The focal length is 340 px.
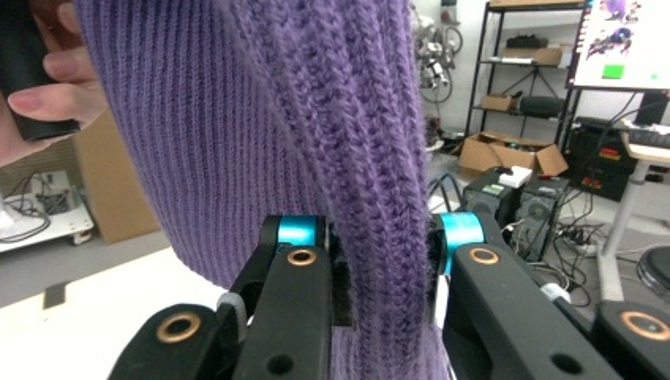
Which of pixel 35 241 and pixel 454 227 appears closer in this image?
pixel 454 227

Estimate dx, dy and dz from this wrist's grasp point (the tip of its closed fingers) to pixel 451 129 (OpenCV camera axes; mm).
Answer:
(1107, -584, 3186)

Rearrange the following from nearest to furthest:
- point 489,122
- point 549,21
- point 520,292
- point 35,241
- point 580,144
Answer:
1. point 520,292
2. point 35,241
3. point 580,144
4. point 549,21
5. point 489,122

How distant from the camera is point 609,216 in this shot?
206.6 centimetres

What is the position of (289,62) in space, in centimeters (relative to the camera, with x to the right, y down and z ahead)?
(-0.9, -2.6, 7.0)

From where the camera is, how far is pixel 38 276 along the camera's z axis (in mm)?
1405

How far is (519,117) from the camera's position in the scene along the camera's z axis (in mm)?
2901

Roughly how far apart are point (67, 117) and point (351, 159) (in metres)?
0.165

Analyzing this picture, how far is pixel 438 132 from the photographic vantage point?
3.194m

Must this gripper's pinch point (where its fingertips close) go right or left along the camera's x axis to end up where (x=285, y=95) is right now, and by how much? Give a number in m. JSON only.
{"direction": "left", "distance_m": 0.019}

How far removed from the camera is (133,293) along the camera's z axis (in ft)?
1.420

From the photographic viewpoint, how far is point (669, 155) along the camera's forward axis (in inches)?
40.49

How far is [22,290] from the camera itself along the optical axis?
1325mm

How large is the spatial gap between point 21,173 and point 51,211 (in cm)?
27.9

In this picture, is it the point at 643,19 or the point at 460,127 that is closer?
the point at 643,19

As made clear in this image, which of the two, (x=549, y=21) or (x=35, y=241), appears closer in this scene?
(x=35, y=241)

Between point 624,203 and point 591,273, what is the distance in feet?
1.115

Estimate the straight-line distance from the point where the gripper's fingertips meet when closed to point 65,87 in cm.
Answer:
15.5

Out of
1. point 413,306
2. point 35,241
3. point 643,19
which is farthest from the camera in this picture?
point 35,241

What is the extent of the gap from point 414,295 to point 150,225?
1884 mm

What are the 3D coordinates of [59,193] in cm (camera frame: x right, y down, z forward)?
(-137.7, 2.4, 169.9)

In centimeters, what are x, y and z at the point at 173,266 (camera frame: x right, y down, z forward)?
(-23.1, 11.0, 48.8)

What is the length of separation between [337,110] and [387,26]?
0.064 feet

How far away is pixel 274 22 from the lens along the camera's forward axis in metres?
0.067

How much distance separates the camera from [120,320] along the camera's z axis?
1.279 feet

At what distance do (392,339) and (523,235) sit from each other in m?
1.744

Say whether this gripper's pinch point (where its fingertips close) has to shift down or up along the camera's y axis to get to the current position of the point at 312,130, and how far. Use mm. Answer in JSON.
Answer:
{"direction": "up", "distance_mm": 19}
